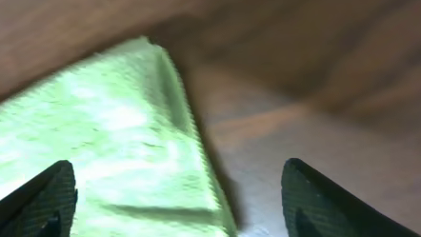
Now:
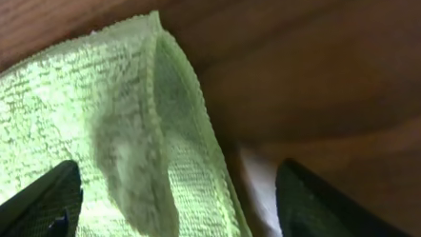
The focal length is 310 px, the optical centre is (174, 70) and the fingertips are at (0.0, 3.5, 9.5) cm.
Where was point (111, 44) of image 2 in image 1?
[128, 55]
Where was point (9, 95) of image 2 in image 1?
[50, 97]
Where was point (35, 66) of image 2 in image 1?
[69, 74]
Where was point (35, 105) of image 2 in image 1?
[74, 101]
